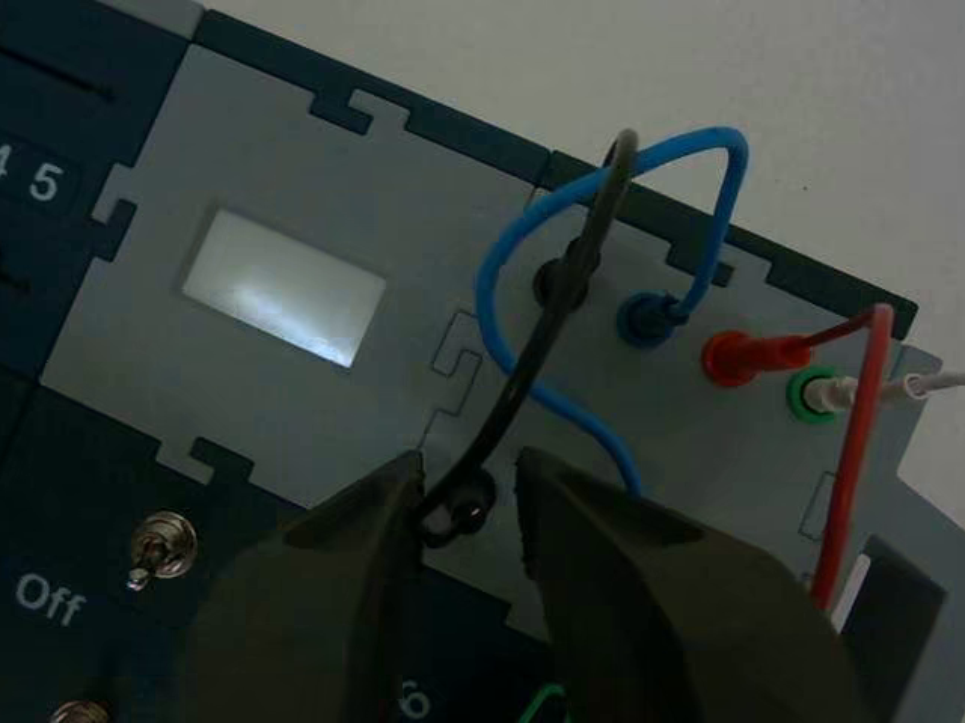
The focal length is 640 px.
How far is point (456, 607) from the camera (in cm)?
16.0
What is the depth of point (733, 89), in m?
0.244
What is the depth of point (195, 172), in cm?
16.7
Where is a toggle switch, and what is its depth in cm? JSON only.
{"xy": [165, 538], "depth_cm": 16.2}
